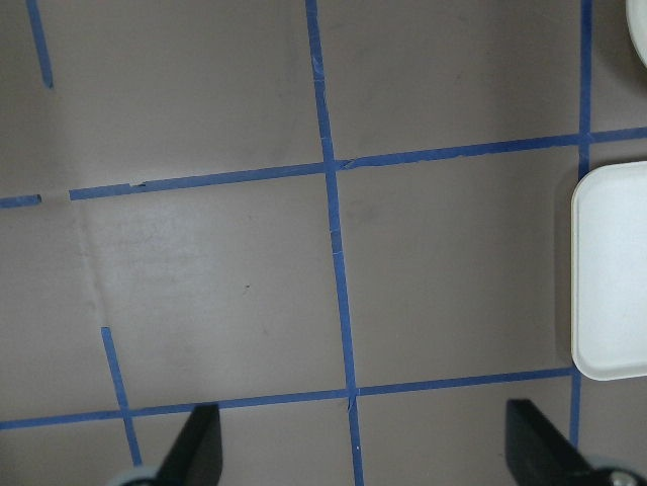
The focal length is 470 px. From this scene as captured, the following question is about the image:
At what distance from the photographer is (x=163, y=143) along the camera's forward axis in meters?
0.438

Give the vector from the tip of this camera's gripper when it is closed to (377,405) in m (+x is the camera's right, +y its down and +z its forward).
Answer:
(0.044, 0.117, 0.346)

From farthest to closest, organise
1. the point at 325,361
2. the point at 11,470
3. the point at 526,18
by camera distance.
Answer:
the point at 11,470 → the point at 325,361 → the point at 526,18

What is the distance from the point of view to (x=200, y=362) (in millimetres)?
495

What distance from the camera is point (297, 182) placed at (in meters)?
0.446

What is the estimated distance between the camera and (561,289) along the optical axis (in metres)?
0.471

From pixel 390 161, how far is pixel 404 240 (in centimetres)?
7.8

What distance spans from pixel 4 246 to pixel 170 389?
21.9 centimetres

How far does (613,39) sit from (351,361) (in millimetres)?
387

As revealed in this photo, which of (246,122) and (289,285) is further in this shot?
(289,285)

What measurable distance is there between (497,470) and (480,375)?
123 mm

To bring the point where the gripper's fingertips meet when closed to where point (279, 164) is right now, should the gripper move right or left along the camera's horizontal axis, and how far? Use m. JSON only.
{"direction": "left", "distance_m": 0.055}

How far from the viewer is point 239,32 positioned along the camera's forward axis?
0.412 meters

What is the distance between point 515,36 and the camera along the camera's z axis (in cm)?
41.1

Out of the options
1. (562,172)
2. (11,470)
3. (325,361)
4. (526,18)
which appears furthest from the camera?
(11,470)

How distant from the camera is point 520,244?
1.508 ft

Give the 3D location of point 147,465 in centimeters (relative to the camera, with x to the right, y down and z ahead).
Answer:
(-20.1, 25.0, 52.7)

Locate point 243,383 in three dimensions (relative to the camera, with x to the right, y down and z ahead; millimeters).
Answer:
(-88, 149, 500)

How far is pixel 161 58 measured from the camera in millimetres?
418

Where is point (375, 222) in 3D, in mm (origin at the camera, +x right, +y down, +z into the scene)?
(48, -20, 455)

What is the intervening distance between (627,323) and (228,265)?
0.409 metres

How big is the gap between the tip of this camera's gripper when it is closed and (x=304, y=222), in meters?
0.307

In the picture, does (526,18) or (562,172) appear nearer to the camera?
(526,18)

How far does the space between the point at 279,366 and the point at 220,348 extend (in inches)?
2.51

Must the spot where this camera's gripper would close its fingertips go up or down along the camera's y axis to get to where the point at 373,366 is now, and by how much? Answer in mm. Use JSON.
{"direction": "down", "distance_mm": 71}

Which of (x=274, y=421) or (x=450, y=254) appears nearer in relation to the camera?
(x=450, y=254)

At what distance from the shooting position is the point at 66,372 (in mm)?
498
